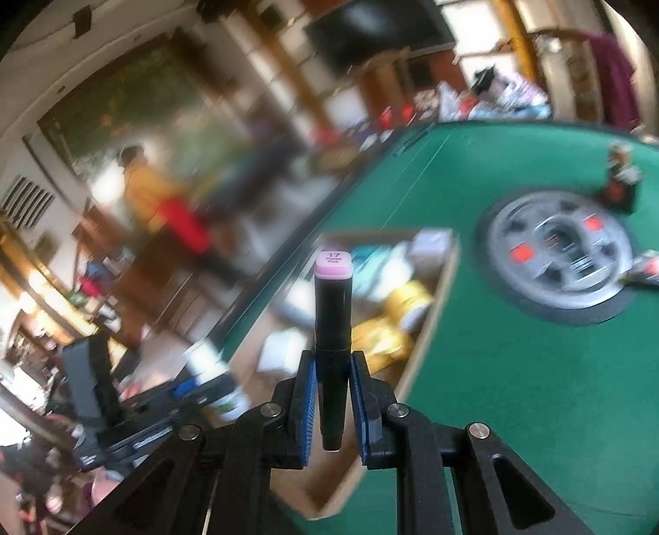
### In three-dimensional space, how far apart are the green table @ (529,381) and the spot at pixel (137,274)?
About 294.5cm

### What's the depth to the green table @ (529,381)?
About 15.9cm

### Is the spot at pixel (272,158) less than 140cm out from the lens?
Nope

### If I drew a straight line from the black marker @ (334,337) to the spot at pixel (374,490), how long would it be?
About 16.8cm

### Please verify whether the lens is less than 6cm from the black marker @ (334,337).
Nope

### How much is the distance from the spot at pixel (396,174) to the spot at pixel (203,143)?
About 304.8cm

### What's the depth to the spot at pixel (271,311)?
About 34.0cm

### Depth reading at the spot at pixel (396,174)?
About 50.5cm

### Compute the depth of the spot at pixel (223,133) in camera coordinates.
About 285.3cm

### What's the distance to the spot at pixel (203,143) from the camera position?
About 270.9cm

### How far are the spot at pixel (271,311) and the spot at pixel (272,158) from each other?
About 161.2cm

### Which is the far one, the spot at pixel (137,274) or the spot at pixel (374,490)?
The spot at pixel (137,274)

